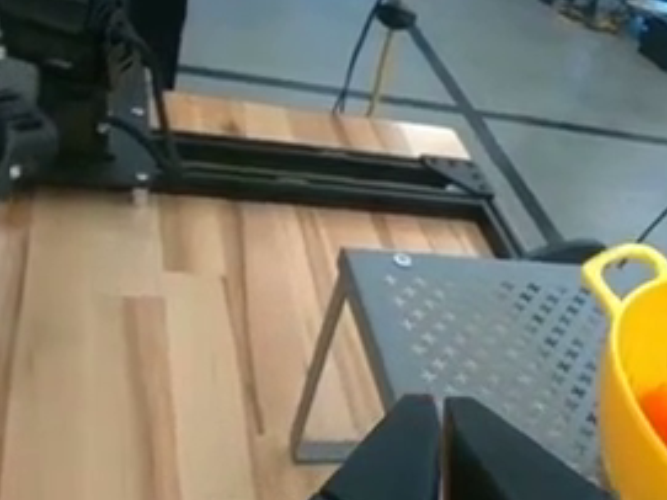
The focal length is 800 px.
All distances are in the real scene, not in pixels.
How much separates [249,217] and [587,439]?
404 mm

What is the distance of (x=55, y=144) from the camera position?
499 millimetres

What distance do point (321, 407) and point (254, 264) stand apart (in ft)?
0.50

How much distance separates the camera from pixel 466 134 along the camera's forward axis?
9.755 ft

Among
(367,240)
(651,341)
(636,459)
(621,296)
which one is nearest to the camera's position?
(636,459)

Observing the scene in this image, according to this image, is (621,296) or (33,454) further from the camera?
(33,454)

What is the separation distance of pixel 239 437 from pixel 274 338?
96 mm

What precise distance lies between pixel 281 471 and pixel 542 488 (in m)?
0.41

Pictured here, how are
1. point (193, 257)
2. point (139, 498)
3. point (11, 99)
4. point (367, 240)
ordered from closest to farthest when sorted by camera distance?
point (139, 498), point (11, 99), point (193, 257), point (367, 240)

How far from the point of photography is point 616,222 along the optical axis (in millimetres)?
2710

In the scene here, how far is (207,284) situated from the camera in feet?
1.96

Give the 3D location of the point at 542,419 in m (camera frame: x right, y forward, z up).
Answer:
(0.090, 0.334, -0.073)

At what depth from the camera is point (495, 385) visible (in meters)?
0.34

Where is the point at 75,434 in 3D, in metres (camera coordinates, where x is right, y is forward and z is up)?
(-0.147, 0.460, -0.106)

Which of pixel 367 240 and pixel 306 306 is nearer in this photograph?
pixel 306 306

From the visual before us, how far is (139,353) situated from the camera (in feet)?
1.71

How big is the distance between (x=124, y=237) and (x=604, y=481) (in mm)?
417

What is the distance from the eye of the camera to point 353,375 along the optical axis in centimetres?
55.2

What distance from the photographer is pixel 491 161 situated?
285.8cm

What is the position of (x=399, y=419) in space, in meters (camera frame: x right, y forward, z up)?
(0.008, 0.094, -0.020)

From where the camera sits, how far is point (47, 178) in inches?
25.04

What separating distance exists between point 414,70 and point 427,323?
122.43 inches

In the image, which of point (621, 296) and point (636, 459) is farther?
point (621, 296)
